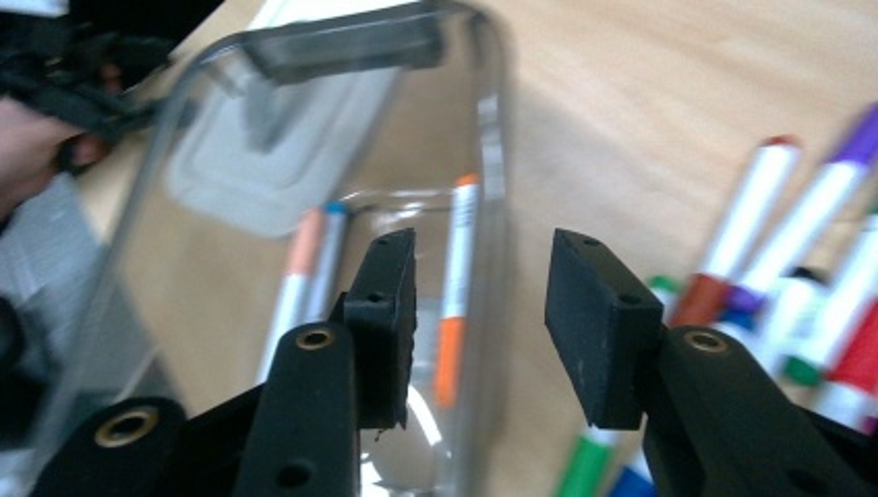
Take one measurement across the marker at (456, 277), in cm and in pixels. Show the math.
Actual size ≈ 13.6 cm
Edges: (443, 406), (468, 174)
Size in the image = √((468 − 443)² + (406 − 174)²) = 233 px
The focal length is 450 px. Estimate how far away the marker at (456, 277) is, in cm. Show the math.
Depth = focal length × actual size / size in the image = 450 × 13.6 / 233 = 26.3 cm
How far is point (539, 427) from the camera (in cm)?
23.3
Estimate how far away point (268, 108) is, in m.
0.364
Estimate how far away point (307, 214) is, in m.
0.289
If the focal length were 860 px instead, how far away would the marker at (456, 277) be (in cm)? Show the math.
Depth = focal length × actual size / size in the image = 860 × 13.6 / 233 = 50.2 cm
